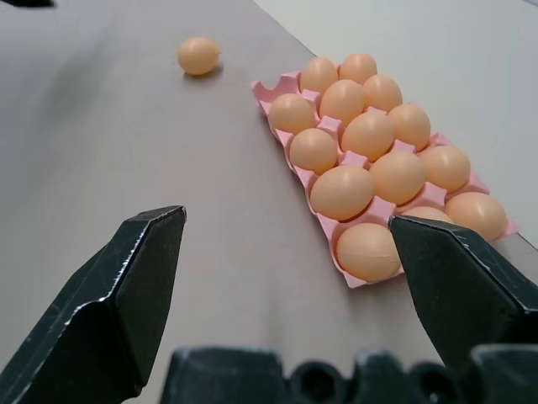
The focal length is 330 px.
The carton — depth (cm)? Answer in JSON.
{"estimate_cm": 23.3}
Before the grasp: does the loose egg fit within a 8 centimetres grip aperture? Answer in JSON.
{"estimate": true}
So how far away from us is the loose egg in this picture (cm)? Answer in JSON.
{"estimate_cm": 35.8}
